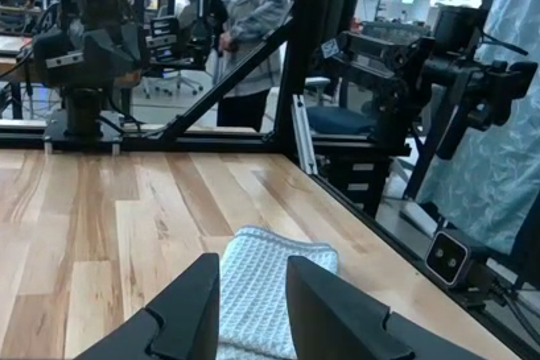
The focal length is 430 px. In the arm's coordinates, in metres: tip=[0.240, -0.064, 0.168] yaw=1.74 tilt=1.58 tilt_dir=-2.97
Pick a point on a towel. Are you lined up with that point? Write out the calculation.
Towel: pixel (268, 245)
Spot straight below the gripper: below the picture
Error right in the picture: about 0.051 m
Error up in the picture: about 0.292 m
Picture right, in the arm's axes = (cos(yaw), sin(yaw)) = (cos(1.74), sin(1.74)) = (-0.168, 0.986)
Picture up, in the arm's axes = (-sin(yaw), cos(yaw)) = (-0.986, -0.168)
Move = error right * picture right + error up * picture up = 0.051 * (-0.168, 0.986) + 0.292 * (-0.986, -0.168) = (-0.296, 0.001) m
Target = tip + move = (0.240, -0.064) + (-0.296, 0.001) = (-0.056, -0.063) m
Length of the move = sqrt((-0.296)^2 + 0.001^2) = 0.296 m
Lined up (within 0.02 m)? 0.296 >= 0.02, so no
